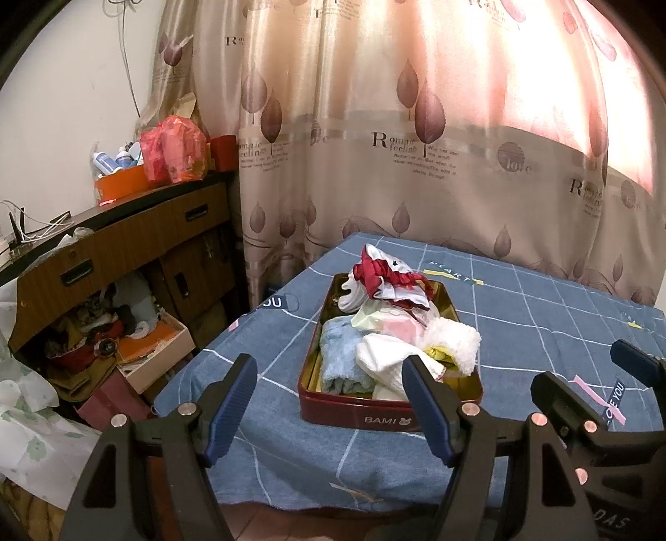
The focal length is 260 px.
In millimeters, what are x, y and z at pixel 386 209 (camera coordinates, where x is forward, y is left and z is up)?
(665, -159, 213)

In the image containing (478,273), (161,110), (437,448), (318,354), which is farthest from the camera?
(161,110)

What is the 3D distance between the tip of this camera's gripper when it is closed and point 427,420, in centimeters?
6.5

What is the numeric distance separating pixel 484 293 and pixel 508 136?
1.296ft

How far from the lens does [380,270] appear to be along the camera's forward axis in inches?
10.54

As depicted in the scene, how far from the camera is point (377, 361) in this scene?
7.95 inches

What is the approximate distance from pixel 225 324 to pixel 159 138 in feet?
2.511

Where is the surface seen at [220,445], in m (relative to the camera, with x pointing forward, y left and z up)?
(0.064, 0.034, -0.050)

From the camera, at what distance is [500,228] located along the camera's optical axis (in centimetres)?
53.6

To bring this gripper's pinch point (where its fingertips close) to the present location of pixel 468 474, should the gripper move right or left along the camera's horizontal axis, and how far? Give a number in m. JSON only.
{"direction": "right", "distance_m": 0.036}

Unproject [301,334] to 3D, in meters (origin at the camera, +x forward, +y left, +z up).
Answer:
(0.346, 0.036, -0.065)

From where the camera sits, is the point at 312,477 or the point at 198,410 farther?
the point at 312,477

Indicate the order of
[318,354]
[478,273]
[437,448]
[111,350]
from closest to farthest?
1. [437,448]
2. [318,354]
3. [478,273]
4. [111,350]

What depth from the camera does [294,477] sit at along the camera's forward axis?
22.8cm

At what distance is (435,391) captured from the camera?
8.2 cm

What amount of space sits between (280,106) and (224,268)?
596 mm

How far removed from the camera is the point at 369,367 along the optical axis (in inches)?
8.09

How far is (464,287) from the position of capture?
0.457 m

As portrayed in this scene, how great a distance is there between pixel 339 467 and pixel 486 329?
0.995 ft

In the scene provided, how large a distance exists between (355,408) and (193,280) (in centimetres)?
76.8

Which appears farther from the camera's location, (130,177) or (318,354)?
(130,177)

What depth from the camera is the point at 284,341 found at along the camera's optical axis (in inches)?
13.10

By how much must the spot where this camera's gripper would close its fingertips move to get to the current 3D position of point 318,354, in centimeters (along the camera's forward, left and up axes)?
(15.5, 1.0, -4.2)

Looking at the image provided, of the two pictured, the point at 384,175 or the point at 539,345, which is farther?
the point at 384,175

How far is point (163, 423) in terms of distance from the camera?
0.198ft

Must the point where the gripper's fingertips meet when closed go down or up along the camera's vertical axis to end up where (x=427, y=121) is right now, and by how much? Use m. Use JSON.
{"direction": "up", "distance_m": 0.426}

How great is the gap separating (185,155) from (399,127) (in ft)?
2.032
